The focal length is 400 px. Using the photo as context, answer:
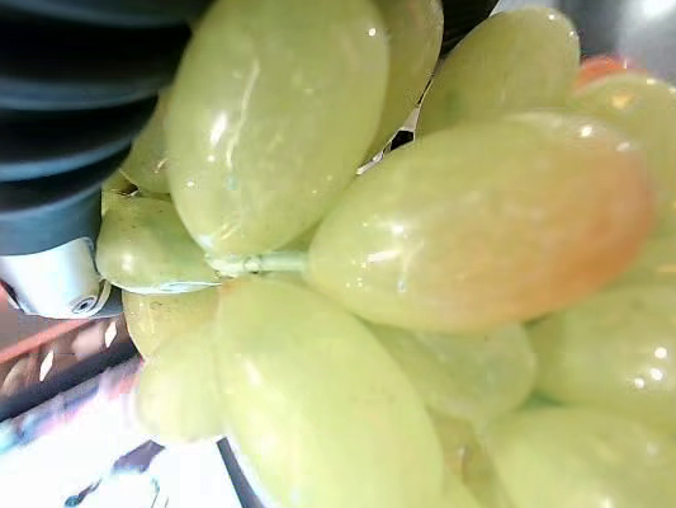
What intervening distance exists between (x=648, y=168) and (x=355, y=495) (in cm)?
6.0

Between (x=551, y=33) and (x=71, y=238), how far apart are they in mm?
99

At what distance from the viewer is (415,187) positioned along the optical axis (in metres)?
0.058

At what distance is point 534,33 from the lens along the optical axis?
0.081 m

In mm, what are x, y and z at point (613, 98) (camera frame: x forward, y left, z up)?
(70, -44, 25)

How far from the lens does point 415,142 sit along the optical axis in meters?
0.063

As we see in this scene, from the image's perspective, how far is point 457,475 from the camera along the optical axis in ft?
0.215

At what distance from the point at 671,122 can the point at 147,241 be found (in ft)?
0.301

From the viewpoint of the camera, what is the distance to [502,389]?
0.066 m

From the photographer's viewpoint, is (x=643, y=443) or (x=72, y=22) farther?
(x=643, y=443)

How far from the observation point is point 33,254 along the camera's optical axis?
74mm

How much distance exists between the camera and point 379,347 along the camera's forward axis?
0.062 m

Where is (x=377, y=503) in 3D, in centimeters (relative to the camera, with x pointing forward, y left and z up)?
(5.1, -0.5, -3.2)

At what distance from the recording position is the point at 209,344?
68mm

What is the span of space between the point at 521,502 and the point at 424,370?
2.4cm

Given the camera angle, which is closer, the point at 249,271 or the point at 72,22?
the point at 72,22

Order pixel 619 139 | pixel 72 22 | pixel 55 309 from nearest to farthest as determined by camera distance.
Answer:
pixel 72 22 → pixel 619 139 → pixel 55 309

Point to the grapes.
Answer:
(424,278)
